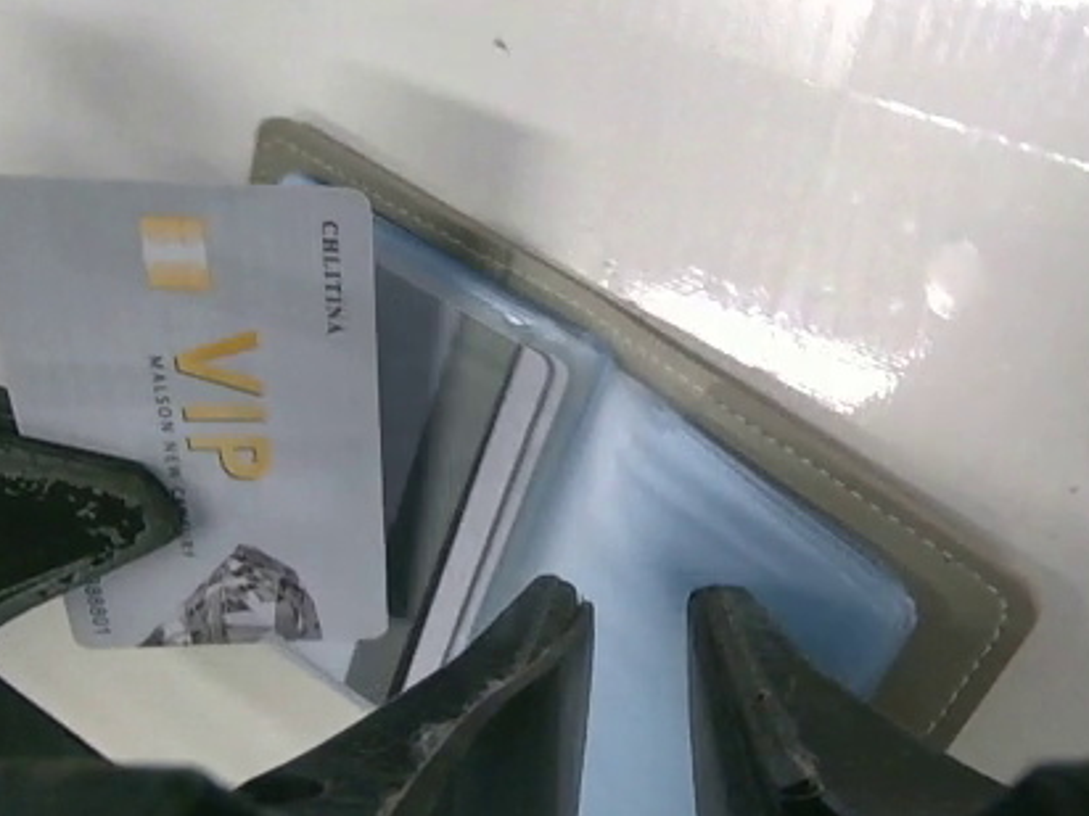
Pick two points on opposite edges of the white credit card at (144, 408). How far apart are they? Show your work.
Actual span ≈ 5.4 cm
Opposite edges: (17, 414), (376, 399)
Apparent span = √((376 − 17)² + (414 − 399)²) = 359 px
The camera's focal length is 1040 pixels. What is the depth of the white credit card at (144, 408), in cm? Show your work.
Depth = focal length × actual span / apparent span = 1040 × 5.4 / 359 = 15.6 cm
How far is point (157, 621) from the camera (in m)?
0.182
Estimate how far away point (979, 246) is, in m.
0.141
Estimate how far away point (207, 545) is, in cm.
17.6
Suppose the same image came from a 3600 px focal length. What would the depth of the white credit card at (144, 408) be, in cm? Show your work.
Depth = focal length × actual span / apparent span = 3600 × 5.4 / 359 = 54.2 cm
